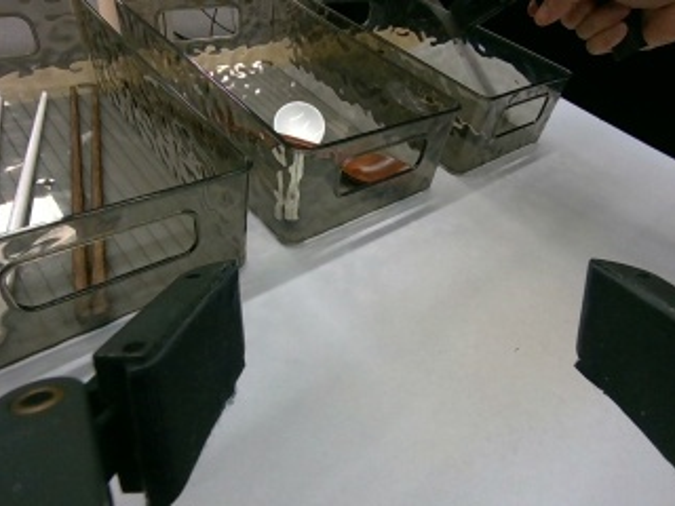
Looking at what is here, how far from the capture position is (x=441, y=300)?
0.298 m

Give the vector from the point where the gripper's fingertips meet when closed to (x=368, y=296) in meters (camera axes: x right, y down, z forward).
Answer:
(0.001, 0.020, 0.179)

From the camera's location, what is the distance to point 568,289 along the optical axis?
1.060 ft

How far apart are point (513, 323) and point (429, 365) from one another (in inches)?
2.86

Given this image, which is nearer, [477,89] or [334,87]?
[334,87]

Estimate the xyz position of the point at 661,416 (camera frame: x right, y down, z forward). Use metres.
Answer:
(0.056, 0.029, 0.075)

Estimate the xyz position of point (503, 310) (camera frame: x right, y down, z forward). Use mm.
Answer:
(111, 39, 299)

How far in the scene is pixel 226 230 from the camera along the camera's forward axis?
0.855 ft

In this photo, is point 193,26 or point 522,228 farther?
point 193,26

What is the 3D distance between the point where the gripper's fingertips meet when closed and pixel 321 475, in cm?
13.9

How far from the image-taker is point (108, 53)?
360 mm

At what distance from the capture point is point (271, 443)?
0.716 ft

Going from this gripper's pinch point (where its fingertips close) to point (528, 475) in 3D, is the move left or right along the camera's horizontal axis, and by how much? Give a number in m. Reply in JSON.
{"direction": "right", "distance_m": 0.077}

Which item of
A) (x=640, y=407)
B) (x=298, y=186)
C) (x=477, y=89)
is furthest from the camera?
(x=477, y=89)

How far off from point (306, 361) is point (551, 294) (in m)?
0.185

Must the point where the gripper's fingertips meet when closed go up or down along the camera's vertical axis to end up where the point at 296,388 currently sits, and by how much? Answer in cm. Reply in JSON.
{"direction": "down", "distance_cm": 6.3}

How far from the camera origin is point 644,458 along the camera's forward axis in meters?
0.237

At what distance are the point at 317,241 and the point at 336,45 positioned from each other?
8.53 inches

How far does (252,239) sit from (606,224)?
1.013ft

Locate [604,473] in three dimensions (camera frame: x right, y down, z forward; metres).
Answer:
(0.140, 0.116, 0.227)

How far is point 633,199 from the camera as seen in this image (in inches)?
16.99

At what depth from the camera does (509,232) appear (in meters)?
0.360

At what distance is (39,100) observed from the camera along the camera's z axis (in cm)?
38.7

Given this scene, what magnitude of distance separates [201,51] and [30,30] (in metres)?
0.137

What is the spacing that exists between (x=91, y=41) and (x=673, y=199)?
22.09 inches

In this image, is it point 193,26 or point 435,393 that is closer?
point 435,393

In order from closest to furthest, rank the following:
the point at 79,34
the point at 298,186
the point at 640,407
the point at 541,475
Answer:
the point at 640,407 < the point at 541,475 < the point at 298,186 < the point at 79,34
